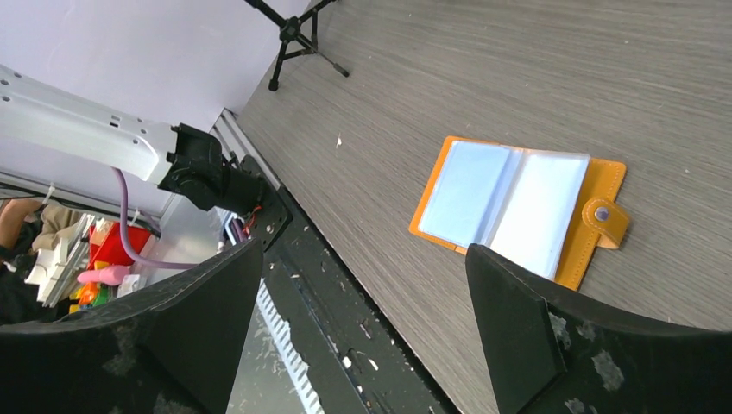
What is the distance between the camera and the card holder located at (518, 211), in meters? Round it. 0.30 m.
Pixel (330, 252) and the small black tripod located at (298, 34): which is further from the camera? The small black tripod located at (298, 34).
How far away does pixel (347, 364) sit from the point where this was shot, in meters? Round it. 0.37 m.
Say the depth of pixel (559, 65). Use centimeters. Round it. 33 cm.
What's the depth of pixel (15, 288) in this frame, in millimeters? 1230 mm.
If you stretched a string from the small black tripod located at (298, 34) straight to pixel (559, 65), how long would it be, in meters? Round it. 0.39 m.
